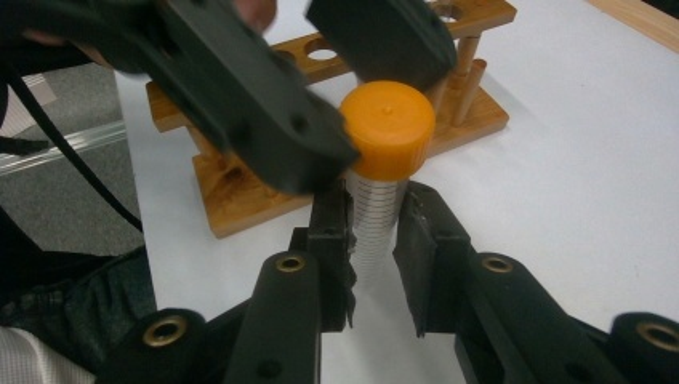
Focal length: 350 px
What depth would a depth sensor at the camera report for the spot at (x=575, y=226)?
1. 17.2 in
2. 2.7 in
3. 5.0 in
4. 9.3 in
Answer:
4.
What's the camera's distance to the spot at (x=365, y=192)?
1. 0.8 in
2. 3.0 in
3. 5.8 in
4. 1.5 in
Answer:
2.
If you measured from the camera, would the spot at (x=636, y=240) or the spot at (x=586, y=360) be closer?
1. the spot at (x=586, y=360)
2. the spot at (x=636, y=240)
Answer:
1.
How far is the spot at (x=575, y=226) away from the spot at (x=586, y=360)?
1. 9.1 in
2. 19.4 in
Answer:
1.
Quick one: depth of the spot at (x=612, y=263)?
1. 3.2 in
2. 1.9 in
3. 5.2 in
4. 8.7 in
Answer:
4.
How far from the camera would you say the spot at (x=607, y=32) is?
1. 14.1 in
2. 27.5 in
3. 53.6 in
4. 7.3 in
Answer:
1.
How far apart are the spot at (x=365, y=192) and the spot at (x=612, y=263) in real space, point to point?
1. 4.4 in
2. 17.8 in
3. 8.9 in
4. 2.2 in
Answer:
3.
